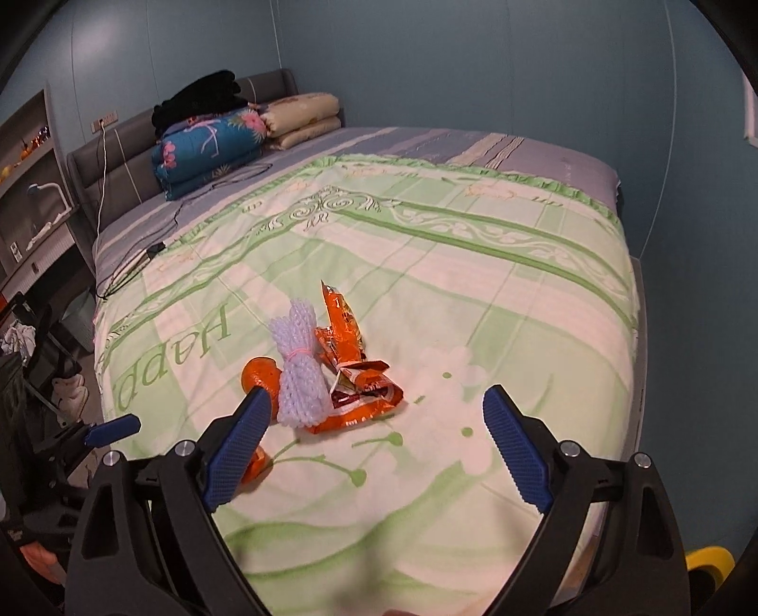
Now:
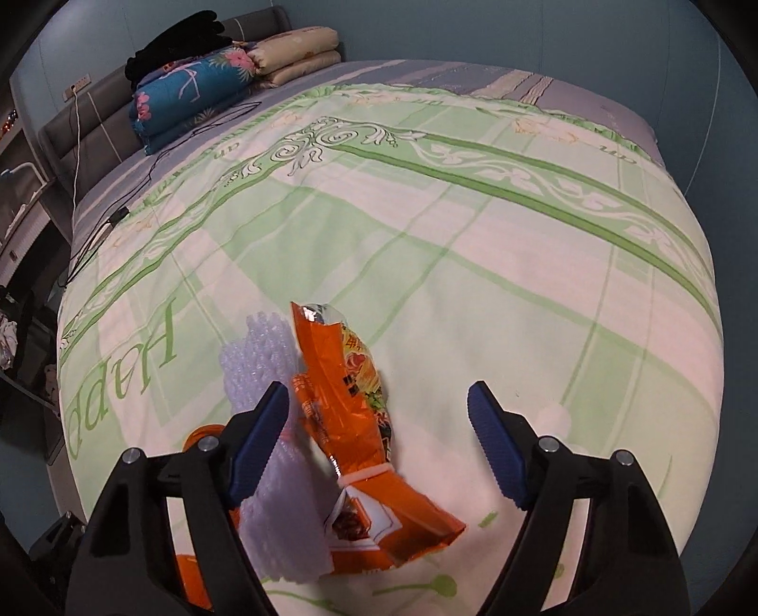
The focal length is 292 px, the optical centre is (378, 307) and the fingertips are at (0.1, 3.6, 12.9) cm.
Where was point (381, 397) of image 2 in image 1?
[362, 344]
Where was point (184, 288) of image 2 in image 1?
[234, 298]
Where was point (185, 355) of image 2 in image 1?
[237, 334]
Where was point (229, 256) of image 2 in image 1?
[266, 279]
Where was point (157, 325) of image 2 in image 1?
[212, 319]
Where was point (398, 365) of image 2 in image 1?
[371, 332]
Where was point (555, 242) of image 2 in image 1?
[473, 265]
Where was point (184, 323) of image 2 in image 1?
[235, 317]
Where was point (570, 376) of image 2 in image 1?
[471, 332]
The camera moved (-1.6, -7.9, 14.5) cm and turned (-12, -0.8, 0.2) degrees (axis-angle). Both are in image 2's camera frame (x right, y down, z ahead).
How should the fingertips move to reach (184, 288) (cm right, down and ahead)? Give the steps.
Same point in image 1: (234, 298)
Lens distortion: large, but it mostly cancels out here
Corrected for the turn = (234, 298) rotated by (12, 0.8, -0.2) degrees = (235, 236)
Parallax in y = 236 - 288 = -52 px
Pixels from centre = 236 - 307 = -71 px
Depth = (focal length × move down - pixels from centre × move ahead) / parallax = (292 × (-7.9) - (-71) × 14.5) / (-52) = (-2306.8 - (-1029.5)) / (-52) = -1277.3 / (-52) = 24.6 cm
Right of the camera ≈ -19.5 cm
Down from the camera ≈ -2.0 cm
From the fingertips = (right, down, depth) - fingertips = (-19.5, -2.0, 24.6) - (0.1, 3.6, 12.9) = (-19.6, -5.6, 11.7) cm
If I closed now, would that point be between the fingertips? no
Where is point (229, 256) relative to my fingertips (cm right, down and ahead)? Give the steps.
Same point in image 1: (266, 279)
Lens distortion: too large to triangulate
Estimated depth ≈ 27.1 cm
Right of the camera ≈ -15.5 cm
Down from the camera ≈ -5.4 cm
From the fingertips = (right, down, depth) - fingertips = (-15.5, -5.4, 27.1) - (0.1, 3.6, 12.9) = (-15.6, -9.0, 14.2) cm
If I closed now, would that point be between the fingertips? no
